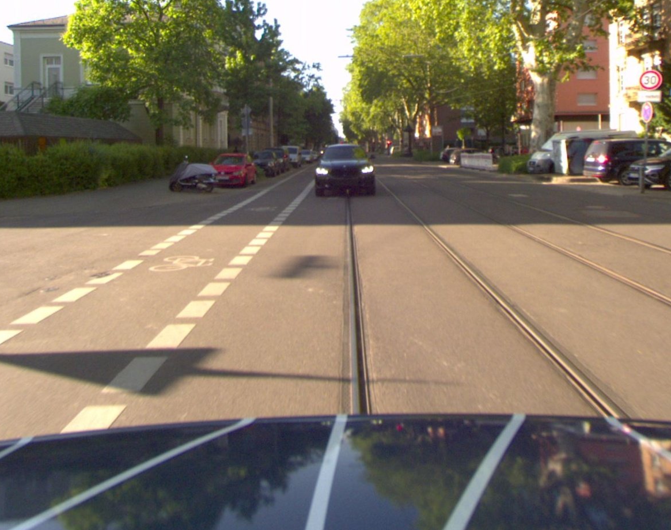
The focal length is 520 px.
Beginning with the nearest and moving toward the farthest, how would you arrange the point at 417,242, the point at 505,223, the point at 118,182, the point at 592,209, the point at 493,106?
1. the point at 417,242
2. the point at 505,223
3. the point at 592,209
4. the point at 118,182
5. the point at 493,106

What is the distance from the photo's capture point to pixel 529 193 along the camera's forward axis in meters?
17.6

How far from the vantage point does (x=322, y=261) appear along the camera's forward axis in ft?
26.1

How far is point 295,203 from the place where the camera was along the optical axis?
52.7 ft

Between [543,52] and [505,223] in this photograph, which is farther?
[543,52]

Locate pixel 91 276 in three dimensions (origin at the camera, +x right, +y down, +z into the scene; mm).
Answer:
(-3320, 108, 7409)

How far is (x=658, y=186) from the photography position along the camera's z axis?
16.5 m

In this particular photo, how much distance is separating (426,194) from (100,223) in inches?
393

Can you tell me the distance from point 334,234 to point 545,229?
13.4 feet

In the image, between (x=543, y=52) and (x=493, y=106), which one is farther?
(x=493, y=106)

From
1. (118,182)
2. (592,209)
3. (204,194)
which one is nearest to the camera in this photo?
(592,209)

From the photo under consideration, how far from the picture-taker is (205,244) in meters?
9.45

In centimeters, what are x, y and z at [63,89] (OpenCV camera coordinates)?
(-1800, -1157, 3334)

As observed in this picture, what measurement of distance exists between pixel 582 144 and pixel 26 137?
21.4 metres

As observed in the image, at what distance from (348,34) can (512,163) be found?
37577 millimetres

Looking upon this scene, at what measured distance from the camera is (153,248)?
927 cm

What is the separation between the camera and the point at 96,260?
8.42 m

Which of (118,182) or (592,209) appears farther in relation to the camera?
(118,182)

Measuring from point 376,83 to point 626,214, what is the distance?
48808 mm

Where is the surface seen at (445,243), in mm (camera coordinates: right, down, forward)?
(1875, -402, 9008)

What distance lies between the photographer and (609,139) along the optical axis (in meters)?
21.6

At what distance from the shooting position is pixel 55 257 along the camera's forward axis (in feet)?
29.0

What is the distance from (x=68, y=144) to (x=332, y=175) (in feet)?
36.4
